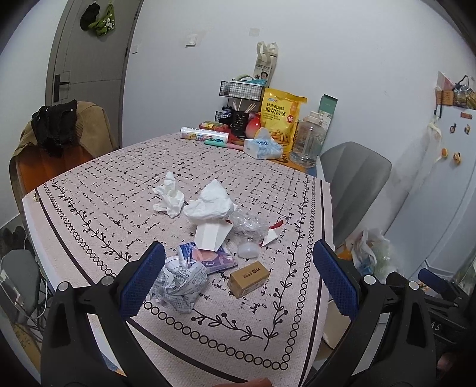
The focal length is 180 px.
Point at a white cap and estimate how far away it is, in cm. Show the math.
Location: (248, 250)
Opposite edges: (237, 248), (260, 252)
Size in the image = sqrt((260 - 237)**2 + (252 - 248)**2) = 23 px
Physical size ~ 3.4 cm
Distance = focal length * physical size / size in the image = 180 * 3.4 / 23 = 26.6 cm
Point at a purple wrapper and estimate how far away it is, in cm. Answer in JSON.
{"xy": [208, 257], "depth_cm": 22.9}
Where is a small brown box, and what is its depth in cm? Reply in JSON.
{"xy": [248, 278], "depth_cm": 20.3}
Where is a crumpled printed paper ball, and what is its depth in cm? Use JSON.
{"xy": [178, 283], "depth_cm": 16.3}
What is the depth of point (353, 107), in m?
0.83
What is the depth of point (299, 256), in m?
0.29
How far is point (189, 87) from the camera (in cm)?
117.9
